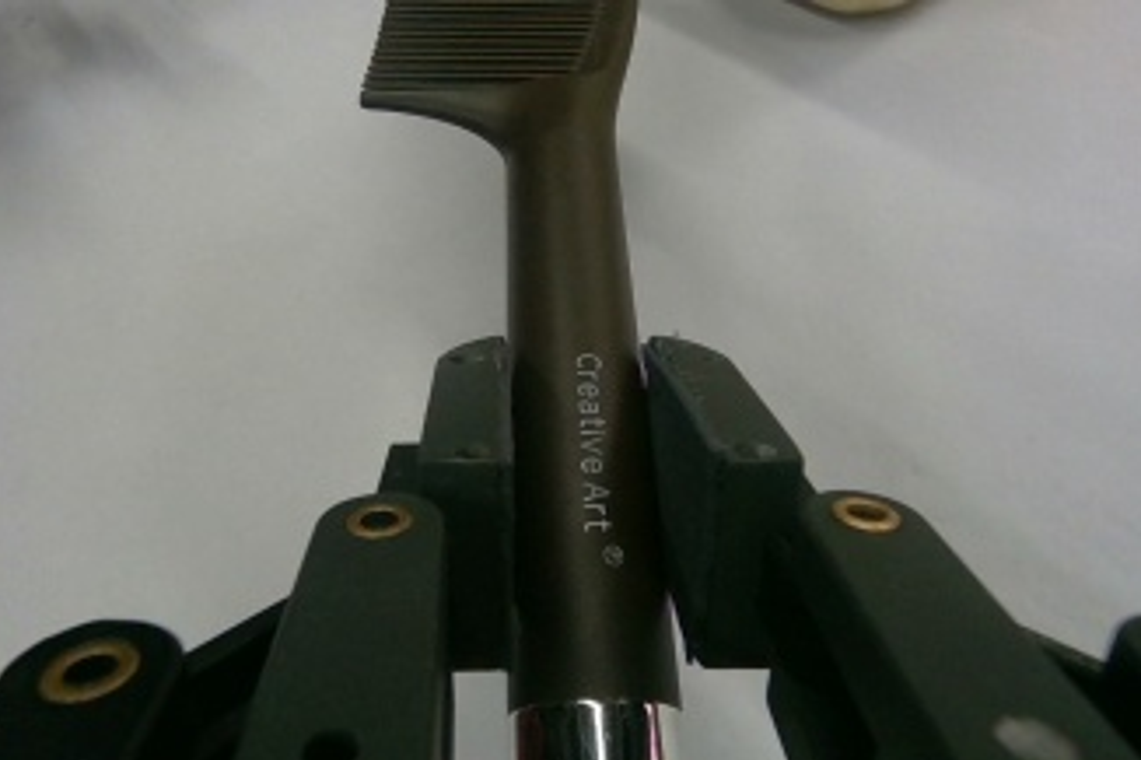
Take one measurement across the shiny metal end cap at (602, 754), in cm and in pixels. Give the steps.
True size ≈ 1.5 cm
Opposite edges: (516, 754), (670, 754)
Apparent size = 670 - 516 = 154 px
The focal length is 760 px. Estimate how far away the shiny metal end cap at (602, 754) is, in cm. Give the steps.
Depth = focal length · true size / apparent size = 760 · 1.5 / 154 = 7.4 cm
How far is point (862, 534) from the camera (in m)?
0.068
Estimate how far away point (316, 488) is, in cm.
18.4
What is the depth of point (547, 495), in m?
0.085
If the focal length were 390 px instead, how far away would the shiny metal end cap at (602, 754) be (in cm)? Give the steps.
Depth = focal length · true size / apparent size = 390 · 1.5 / 154 = 3.8 cm
